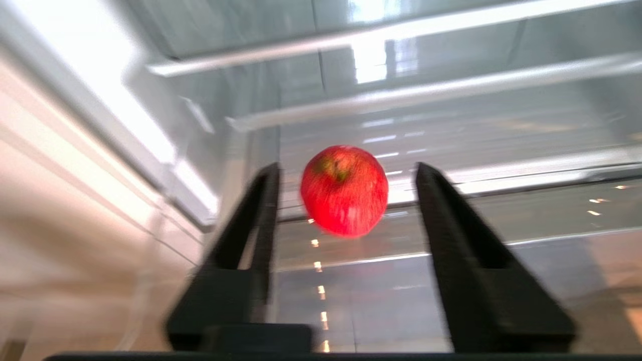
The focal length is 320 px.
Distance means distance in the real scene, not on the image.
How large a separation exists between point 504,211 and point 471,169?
0.074m

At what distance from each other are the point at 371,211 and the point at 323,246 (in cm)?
13.4

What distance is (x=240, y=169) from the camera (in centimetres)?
36.3

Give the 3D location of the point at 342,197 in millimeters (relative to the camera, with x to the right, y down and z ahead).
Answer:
(19, 15, 262)

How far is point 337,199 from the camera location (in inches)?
10.31

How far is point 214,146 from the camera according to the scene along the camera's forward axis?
0.335m

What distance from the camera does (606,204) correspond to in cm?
35.8

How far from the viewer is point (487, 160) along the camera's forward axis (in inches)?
13.39

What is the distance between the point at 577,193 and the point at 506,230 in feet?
0.325

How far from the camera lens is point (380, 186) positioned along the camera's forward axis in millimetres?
268

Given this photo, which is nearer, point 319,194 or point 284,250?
point 319,194

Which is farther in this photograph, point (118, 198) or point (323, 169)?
point (118, 198)

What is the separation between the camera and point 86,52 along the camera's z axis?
214 mm

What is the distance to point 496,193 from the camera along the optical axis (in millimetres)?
381

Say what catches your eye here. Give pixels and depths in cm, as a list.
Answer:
- apple [344,190]: 26.2 cm

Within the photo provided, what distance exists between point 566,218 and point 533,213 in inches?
1.35

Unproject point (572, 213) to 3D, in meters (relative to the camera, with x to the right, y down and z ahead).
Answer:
(0.286, 0.040, 0.360)
